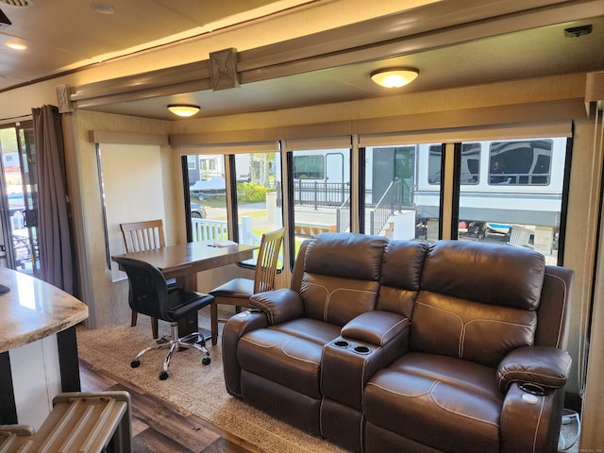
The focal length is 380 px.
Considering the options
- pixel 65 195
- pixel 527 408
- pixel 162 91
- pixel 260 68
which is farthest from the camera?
pixel 65 195

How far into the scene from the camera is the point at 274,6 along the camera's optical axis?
2.45 metres

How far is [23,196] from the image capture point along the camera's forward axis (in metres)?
4.66

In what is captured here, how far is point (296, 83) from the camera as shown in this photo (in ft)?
8.86

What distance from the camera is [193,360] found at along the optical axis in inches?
131

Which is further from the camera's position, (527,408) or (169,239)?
(169,239)

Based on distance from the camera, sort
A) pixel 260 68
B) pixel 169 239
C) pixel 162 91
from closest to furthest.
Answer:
1. pixel 260 68
2. pixel 162 91
3. pixel 169 239

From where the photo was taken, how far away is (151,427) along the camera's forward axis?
7.95 feet

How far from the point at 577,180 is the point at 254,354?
2511 millimetres

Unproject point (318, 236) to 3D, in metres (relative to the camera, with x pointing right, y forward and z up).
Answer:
(0.14, 3.16, -0.08)

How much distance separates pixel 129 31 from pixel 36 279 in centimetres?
190

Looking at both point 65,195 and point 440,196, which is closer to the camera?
point 440,196

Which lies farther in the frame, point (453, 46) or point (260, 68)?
point (260, 68)

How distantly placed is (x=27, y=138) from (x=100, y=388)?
124 inches

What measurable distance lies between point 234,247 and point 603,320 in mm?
3002

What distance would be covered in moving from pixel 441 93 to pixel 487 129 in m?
0.47

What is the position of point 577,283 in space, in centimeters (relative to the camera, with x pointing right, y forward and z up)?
(195, 267, -41)

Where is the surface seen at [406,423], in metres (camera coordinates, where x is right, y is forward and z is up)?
(0.52, 1.88, -0.98)

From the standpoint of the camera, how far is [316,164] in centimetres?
388

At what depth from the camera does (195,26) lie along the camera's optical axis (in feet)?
9.07

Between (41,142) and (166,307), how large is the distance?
91.4 inches

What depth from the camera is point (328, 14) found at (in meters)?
2.33

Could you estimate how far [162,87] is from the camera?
2994 millimetres
